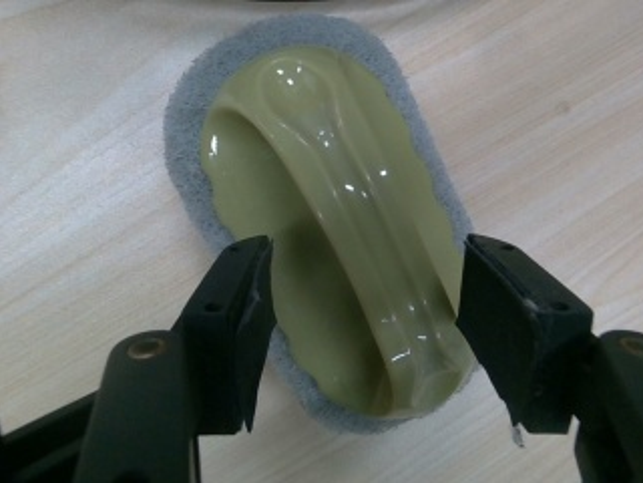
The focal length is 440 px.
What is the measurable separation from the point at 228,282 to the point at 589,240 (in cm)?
16.1

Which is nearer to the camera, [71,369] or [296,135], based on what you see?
[296,135]

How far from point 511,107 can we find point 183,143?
0.402 ft

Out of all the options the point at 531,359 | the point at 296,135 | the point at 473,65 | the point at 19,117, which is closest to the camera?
the point at 531,359

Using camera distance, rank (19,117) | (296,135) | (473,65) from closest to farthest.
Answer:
(296,135) → (19,117) → (473,65)

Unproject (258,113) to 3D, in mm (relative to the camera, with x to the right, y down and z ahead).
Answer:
(-14, -28, 96)

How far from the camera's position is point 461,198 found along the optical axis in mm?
165

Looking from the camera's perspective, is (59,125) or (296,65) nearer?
(296,65)

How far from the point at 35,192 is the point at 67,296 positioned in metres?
0.035

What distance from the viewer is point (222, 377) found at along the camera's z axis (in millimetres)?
73

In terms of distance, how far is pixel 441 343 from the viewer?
0.341 feet

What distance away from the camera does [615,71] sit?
172mm

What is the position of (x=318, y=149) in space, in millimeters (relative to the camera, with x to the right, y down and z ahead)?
(-1, -20, 96)

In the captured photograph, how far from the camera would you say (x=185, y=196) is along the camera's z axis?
119 millimetres

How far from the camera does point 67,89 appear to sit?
0.137 metres

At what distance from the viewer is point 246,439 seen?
6.34 inches

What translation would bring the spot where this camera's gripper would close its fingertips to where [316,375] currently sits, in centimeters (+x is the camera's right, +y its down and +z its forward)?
(-1.2, 2.8, 0.1)

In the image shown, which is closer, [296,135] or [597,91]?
[296,135]

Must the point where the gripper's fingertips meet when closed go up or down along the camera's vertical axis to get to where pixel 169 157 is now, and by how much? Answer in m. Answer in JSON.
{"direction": "up", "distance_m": 0.030}

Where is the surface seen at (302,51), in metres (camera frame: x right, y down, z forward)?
(-0.004, -0.043, 0.099)

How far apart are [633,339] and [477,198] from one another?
0.344ft

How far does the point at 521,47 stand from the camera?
16.3 centimetres

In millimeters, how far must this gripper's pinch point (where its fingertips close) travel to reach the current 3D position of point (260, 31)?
69

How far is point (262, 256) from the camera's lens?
0.093 m

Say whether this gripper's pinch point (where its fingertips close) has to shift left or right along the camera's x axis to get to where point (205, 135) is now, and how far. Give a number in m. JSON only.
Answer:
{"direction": "left", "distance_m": 0.039}

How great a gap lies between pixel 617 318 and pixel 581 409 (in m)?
0.143

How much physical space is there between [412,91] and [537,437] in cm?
15.4
